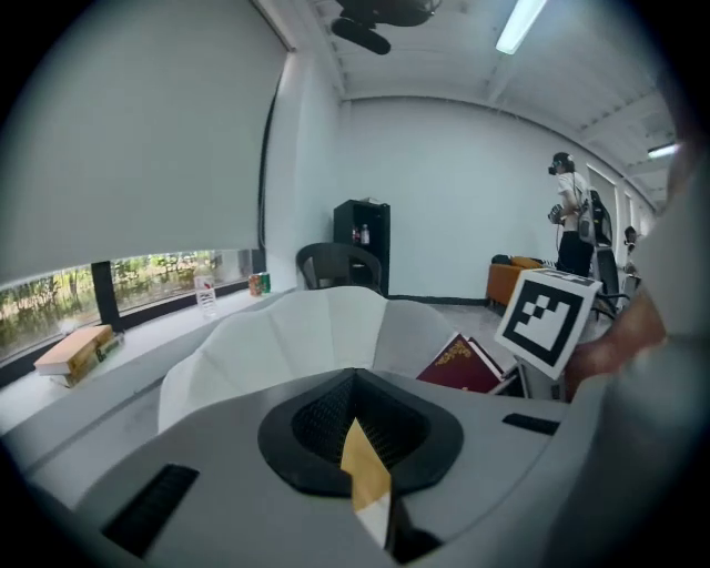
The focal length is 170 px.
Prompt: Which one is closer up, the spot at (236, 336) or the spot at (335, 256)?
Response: spot at (236, 336)

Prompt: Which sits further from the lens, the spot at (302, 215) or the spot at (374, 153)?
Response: spot at (374, 153)

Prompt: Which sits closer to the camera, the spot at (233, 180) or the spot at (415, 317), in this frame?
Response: spot at (415, 317)

